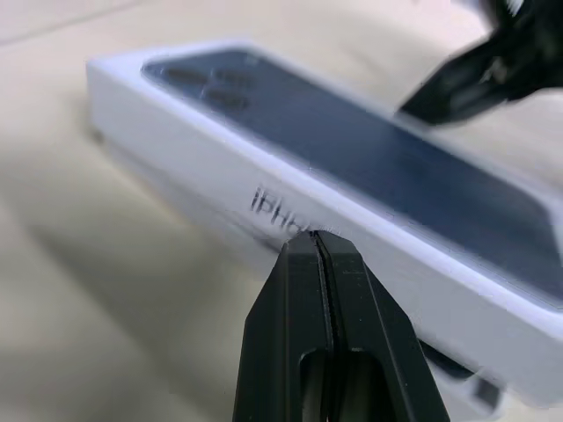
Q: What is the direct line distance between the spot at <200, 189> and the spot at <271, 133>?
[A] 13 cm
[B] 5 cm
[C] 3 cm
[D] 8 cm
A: [C]
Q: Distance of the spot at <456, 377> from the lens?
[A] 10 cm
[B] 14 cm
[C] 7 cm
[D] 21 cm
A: [A]
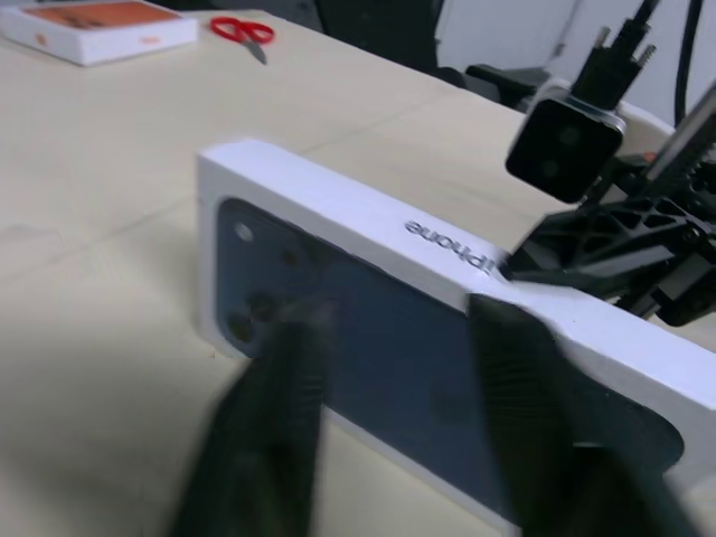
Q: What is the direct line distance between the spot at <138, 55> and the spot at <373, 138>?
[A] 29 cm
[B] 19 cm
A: [A]
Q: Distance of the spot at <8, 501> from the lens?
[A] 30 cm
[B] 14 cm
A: [B]
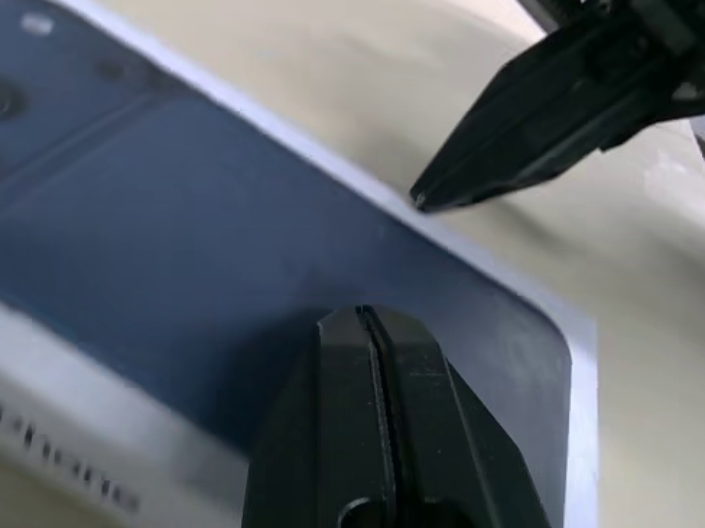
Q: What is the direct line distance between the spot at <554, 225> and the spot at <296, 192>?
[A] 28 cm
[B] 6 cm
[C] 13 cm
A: [C]
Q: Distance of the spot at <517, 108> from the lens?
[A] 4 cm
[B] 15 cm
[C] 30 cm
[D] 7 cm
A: [B]
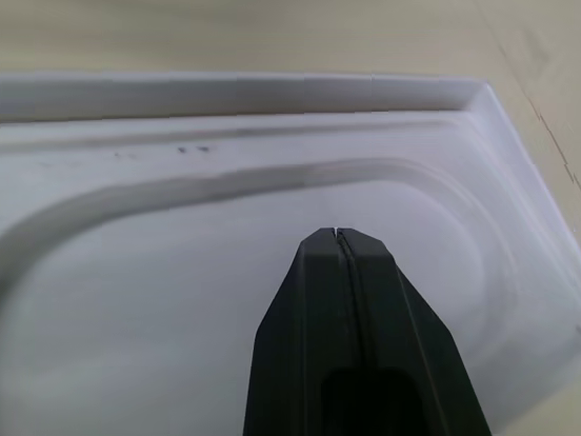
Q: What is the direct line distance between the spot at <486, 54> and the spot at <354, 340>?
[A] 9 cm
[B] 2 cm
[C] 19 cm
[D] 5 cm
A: [C]
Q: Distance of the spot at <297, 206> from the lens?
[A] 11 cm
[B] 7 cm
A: [A]
